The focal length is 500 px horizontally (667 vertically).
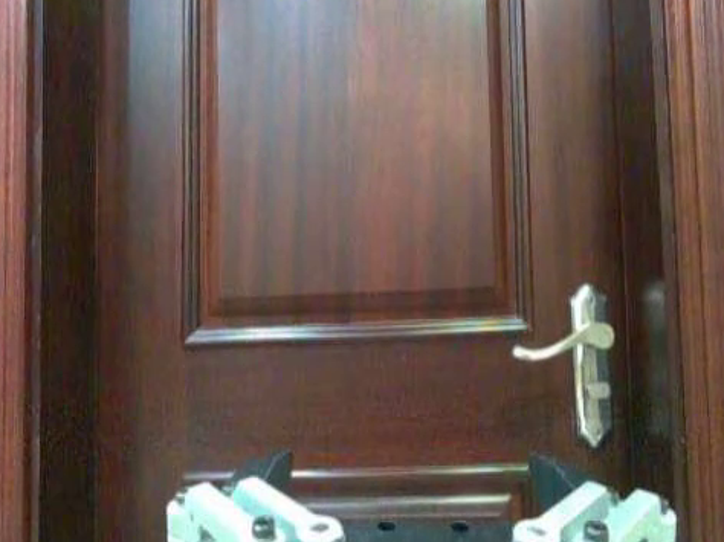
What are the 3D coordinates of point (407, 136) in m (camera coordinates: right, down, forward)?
(0.061, -0.132, 0.653)

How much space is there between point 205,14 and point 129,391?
393 mm

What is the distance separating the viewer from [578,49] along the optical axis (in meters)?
0.637

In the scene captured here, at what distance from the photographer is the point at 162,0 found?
702 millimetres

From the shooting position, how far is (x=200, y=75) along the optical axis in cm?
68.7

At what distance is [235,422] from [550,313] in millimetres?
416

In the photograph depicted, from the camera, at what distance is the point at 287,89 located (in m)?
0.675

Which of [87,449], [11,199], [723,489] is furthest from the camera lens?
[87,449]

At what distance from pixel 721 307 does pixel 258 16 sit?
618mm

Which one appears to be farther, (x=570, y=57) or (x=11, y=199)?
(x=570, y=57)

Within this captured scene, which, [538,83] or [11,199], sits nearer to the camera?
[11,199]

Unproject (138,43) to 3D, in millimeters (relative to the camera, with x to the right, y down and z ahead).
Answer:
(-303, -232, 698)

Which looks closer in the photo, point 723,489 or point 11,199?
point 723,489

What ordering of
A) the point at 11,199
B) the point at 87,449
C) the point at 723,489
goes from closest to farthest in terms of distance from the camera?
the point at 723,489 → the point at 11,199 → the point at 87,449

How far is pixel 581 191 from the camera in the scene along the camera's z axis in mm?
621

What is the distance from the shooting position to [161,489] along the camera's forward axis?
2.098ft

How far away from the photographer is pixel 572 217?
620mm

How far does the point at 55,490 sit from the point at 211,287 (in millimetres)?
248

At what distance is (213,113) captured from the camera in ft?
2.234

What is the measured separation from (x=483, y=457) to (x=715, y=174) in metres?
0.349

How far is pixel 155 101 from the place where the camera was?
0.689 metres

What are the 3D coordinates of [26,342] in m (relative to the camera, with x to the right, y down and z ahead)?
(-0.370, 0.060, 0.562)

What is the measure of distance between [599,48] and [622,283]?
0.761ft
